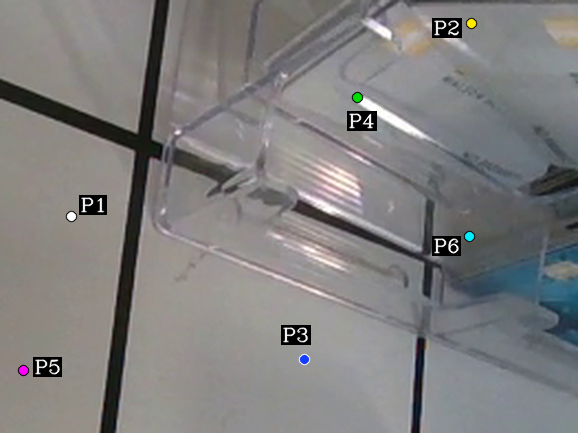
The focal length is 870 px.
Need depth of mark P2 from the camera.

around 17.0 cm

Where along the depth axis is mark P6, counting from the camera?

around 25.4 cm

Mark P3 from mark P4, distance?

around 6.5 cm

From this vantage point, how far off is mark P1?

around 17.2 cm

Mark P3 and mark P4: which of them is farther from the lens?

mark P3

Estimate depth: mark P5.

around 15.7 cm

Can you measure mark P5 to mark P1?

around 3.3 cm

